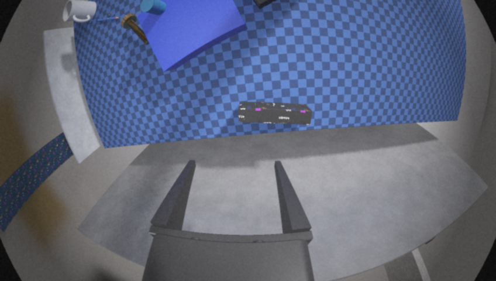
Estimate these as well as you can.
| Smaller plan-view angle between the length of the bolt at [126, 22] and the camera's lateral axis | 49 deg |
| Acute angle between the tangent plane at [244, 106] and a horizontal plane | 88 deg |
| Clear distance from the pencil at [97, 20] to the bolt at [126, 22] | 5.9 cm |
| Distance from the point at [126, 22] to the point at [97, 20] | 19.7 cm |
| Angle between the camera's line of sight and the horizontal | 61 deg |
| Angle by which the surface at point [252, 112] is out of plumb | 89 deg |
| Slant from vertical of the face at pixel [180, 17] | 90 deg |
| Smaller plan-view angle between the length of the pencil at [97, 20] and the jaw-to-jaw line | 16 deg |
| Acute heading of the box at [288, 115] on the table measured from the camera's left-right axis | 0 deg |
